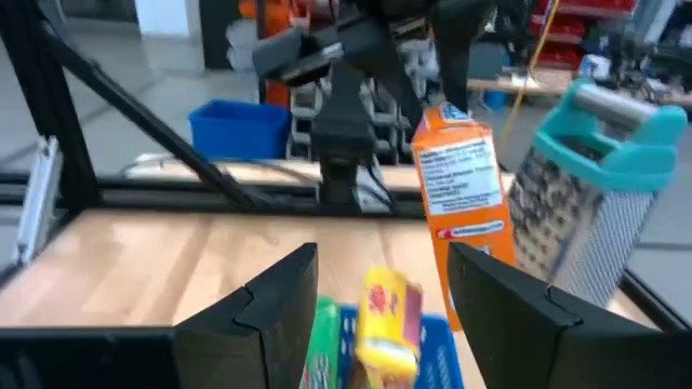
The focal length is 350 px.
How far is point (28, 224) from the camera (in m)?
0.405
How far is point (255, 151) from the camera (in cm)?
204.4
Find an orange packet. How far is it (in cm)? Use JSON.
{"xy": [465, 199], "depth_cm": 18.2}
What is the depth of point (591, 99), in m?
0.333
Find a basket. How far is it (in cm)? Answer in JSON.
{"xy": [440, 372], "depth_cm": 30.0}
